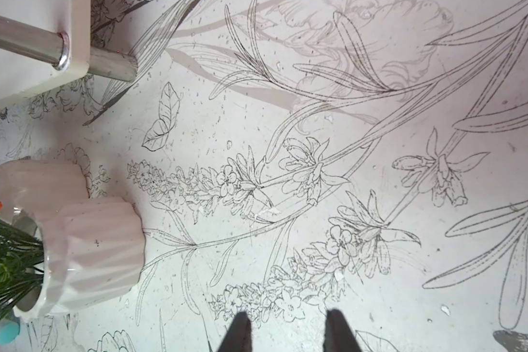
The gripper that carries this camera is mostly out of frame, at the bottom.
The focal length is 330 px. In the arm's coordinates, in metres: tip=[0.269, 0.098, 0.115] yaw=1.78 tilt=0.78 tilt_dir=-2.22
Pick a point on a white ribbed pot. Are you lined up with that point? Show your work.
White ribbed pot: pixel (90, 232)
Going straight down, the gripper lands at: (391, 258)
Gap right in the image ≈ -0.234 m
Gap up in the image ≈ -0.001 m
Image right, in the arm's axes = (cos(yaw), sin(yaw)) = (cos(1.78), sin(1.78)) = (-0.208, 0.978)
Image up, in the arm's axes = (-sin(yaw), cos(yaw)) = (-0.978, -0.208)
Move = gap right × image right + gap up × image up = -0.234 × (-0.208, 0.978) + (-0.001) × (-0.978, -0.208) = (0.050, -0.229) m
Target = tip + move = (0.269, 0.098) + (0.050, -0.229) = (0.319, -0.131) m
Distance to move = √(0.050² + (-0.229)²) = 0.234 m
Lined up (within 0.02 m)? 0.234 ≥ 0.02, so no
